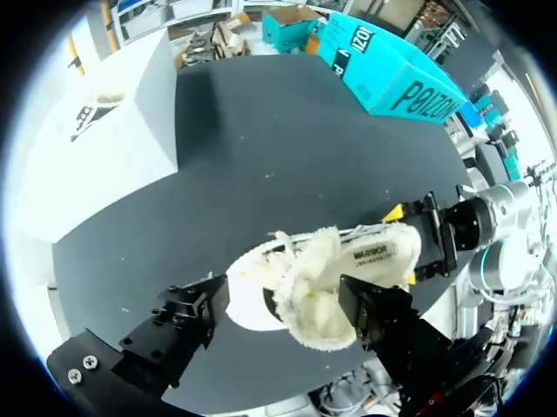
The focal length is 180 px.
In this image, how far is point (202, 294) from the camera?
72mm

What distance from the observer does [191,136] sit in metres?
0.24

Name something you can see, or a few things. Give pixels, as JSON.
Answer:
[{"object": "cream fleece-lined shoe", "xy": [313, 278]}]

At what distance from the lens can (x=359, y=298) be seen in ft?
0.25

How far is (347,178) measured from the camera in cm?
26.8

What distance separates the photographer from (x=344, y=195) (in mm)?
259

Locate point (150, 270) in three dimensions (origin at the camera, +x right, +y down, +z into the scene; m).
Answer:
(-0.170, 0.074, 0.182)

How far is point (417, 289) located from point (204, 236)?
35.8 centimetres

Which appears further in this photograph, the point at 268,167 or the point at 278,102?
the point at 278,102

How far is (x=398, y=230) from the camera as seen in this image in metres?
0.21

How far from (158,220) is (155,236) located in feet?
0.07

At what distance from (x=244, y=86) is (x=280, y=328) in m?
0.40

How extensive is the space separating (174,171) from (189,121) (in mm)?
96

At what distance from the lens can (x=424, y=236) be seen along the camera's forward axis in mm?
275

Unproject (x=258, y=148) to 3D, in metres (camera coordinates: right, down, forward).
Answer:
(-0.036, -0.092, 0.252)

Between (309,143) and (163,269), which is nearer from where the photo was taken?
(163,269)

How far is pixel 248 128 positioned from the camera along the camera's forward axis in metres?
0.26

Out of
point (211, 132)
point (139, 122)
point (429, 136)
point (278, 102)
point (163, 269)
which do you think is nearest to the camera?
point (139, 122)
